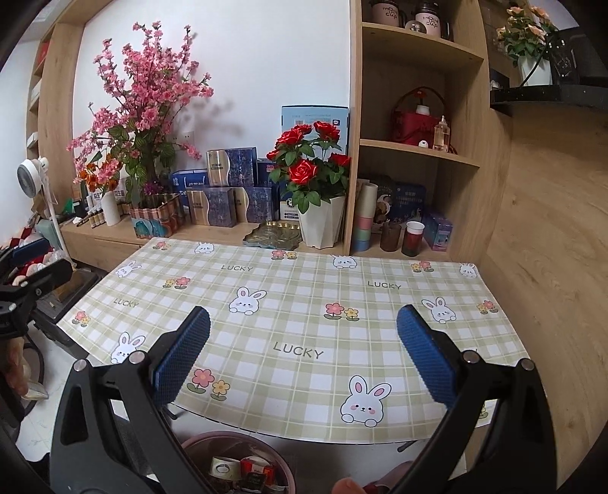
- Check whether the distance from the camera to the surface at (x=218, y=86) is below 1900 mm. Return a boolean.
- true
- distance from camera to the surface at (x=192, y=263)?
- Somewhere near 664 mm.
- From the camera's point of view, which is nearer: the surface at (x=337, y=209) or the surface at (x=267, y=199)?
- The surface at (x=337, y=209), I think.
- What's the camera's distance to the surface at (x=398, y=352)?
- Somewhere near 398 mm.
